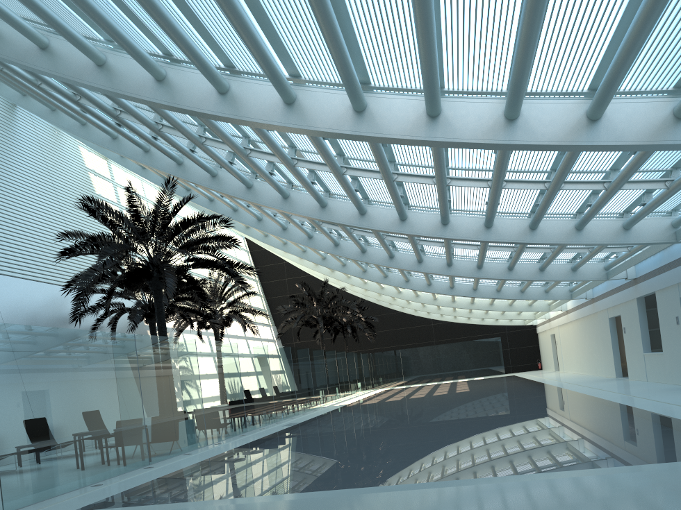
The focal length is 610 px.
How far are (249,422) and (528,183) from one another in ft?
34.9

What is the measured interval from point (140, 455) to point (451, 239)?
26.8 feet

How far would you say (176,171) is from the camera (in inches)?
613

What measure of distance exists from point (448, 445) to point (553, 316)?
2732 cm

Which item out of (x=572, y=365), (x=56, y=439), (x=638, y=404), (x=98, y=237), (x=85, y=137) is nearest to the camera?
(x=56, y=439)

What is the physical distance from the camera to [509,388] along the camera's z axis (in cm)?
2463

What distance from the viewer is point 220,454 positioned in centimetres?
1230

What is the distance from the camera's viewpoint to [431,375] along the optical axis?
42.3 meters

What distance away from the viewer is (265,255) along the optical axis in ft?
156

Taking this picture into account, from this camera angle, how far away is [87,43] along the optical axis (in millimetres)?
8734

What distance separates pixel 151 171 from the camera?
22.6 meters

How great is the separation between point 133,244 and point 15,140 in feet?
36.2

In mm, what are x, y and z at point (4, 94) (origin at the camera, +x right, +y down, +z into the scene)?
(-8797, -4127, 16888)

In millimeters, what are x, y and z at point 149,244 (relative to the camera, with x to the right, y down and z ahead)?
(-4683, -230, 15167)

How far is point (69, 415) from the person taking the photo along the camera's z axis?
375 inches

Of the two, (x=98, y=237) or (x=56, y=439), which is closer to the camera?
(x=56, y=439)

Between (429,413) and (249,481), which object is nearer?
(249,481)

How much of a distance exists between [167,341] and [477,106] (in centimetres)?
853

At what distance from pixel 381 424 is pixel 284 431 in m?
2.89

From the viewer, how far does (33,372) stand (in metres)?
8.95

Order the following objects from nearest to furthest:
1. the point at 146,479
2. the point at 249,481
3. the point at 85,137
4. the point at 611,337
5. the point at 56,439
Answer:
the point at 249,481 < the point at 56,439 < the point at 146,479 < the point at 85,137 < the point at 611,337

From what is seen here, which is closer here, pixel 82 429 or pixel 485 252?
pixel 82 429

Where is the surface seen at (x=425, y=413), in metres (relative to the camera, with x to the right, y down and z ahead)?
(2.45, 4.50, 16.88)
